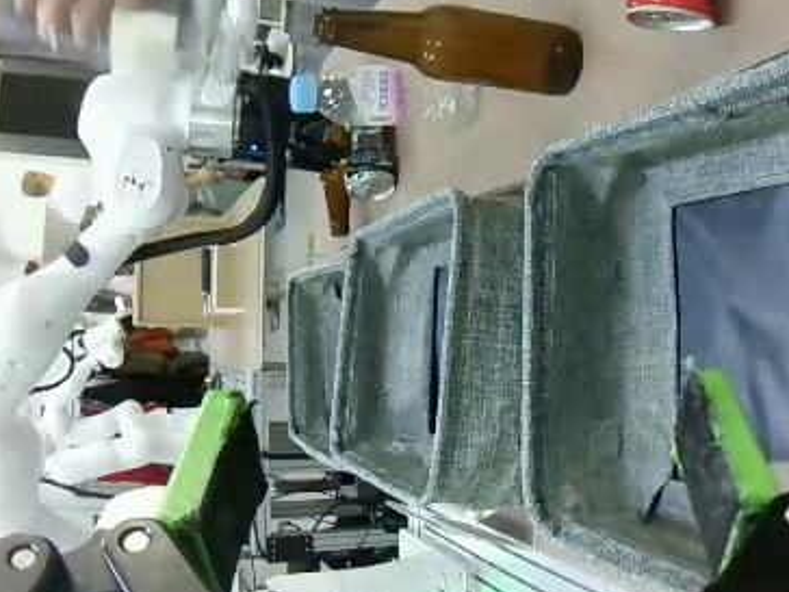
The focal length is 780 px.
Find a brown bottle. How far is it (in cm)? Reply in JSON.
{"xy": [460, 44], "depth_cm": 51.9}
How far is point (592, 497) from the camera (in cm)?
43.5
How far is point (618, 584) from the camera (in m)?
0.677
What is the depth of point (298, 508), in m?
2.438
